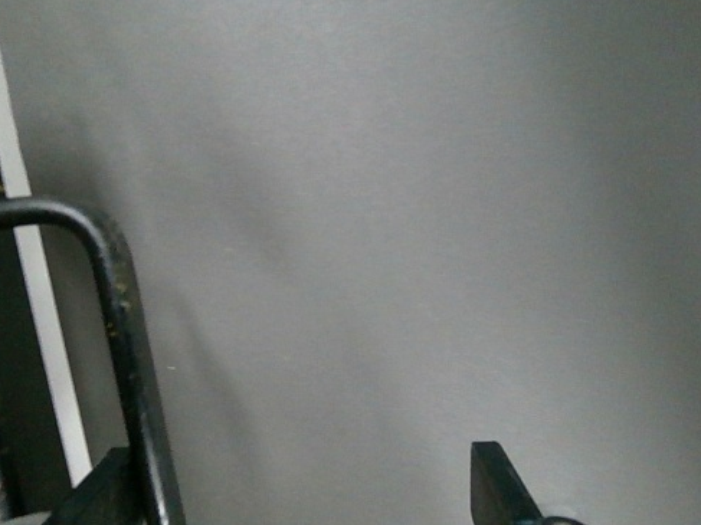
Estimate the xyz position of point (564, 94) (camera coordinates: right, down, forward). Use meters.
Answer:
(0.107, -0.084, 0.279)

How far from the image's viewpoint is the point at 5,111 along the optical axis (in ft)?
0.545

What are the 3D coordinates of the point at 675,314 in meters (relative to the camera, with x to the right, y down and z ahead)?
(0.172, 0.028, 0.294)

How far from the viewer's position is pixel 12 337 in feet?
0.468

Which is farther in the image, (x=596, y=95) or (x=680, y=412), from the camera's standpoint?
(x=680, y=412)

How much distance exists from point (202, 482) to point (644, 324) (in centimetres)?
24.7

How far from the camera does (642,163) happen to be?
28.5 centimetres

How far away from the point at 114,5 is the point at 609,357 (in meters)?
0.304

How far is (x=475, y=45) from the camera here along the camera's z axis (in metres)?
0.274

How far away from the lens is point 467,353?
29.0 cm

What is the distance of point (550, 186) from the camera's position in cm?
28.3

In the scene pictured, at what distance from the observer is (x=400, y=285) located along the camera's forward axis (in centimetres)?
28.4

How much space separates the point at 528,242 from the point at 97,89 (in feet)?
0.740

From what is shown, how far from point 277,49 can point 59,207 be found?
0.166 metres

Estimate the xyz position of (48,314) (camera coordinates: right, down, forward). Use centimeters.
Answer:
(-9.0, 1.5, 16.4)

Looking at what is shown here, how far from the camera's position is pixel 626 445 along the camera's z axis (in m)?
0.300

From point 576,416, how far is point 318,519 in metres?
0.148

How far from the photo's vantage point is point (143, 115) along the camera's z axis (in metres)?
0.269

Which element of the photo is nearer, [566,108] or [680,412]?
[566,108]

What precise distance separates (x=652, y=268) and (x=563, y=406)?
0.086 meters
